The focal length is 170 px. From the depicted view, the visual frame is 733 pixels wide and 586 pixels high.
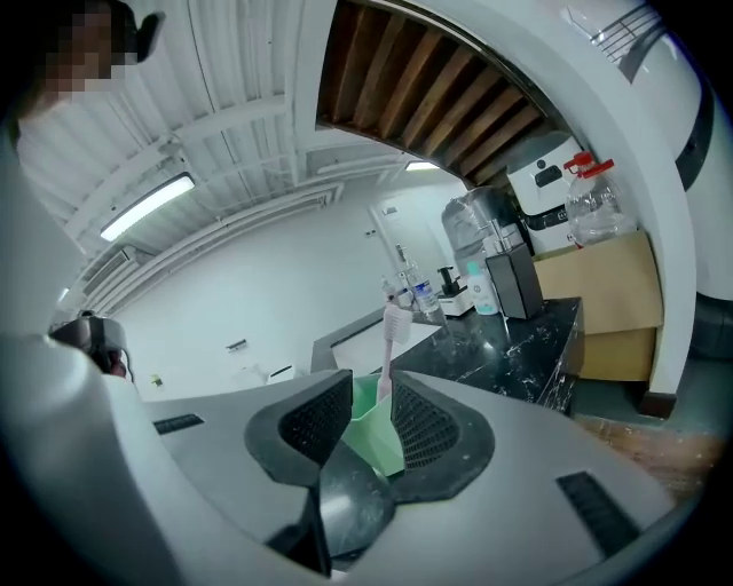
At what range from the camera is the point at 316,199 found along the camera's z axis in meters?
2.587

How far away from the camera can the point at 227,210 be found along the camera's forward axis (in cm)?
195.1

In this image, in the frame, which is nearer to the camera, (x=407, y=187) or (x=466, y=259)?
(x=466, y=259)

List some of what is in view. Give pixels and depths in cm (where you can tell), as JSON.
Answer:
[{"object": "upright toothbrush", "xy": [389, 338]}, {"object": "green cup", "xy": [377, 430], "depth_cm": 12.6}]

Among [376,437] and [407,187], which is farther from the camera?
[407,187]

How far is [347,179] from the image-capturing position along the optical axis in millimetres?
2493

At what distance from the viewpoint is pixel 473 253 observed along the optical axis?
4.253 ft

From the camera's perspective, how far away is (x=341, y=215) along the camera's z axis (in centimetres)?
278.5

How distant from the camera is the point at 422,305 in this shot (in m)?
0.582

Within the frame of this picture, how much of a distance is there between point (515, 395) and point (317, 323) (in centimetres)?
250.9

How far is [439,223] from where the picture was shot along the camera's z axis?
330.9 centimetres

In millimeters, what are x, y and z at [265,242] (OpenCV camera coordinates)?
(-1576, -707, 2374)

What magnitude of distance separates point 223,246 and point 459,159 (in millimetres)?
3493

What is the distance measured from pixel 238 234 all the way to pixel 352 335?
2.519 meters

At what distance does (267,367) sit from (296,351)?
0.490 meters

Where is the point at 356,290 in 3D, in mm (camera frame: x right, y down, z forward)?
(-177, 31, 2684)

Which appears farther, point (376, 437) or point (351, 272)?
point (351, 272)

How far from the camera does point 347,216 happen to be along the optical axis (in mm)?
2809
